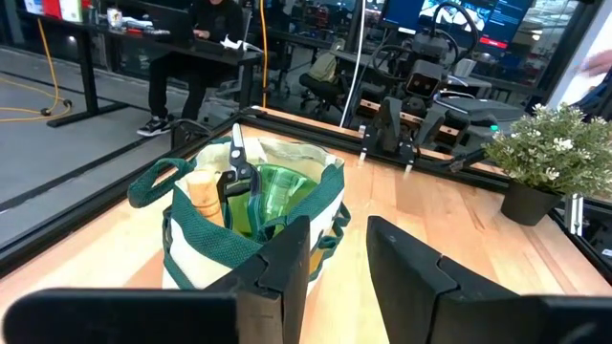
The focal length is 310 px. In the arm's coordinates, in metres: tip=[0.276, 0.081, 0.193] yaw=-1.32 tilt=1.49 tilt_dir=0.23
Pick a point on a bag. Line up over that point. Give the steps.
Bag: at (207, 248)
Where the gripper would land: below the picture
Gap right in the picture: about -0.056 m
Gap up in the picture: about 0.046 m
Picture right, in the arm's axes = (cos(yaw), sin(yaw)) = (cos(-1.32), sin(-1.32)) = (0.248, -0.969)
Picture up, in the arm's axes = (-sin(yaw), cos(yaw)) = (0.969, 0.248)
Move = gap right * picture right + gap up * picture up = -0.056 * (0.248, -0.969) + 0.046 * (0.969, 0.248) = (0.031, 0.066) m
Goal = tip + move = (0.276, 0.081) + (0.031, 0.066) = (0.307, 0.147) m
Distance to move = sqrt(0.031^2 + 0.066^2) = 0.073 m
Lined up before moving (within 0.02 m)? 0.073 >= 0.02, so no
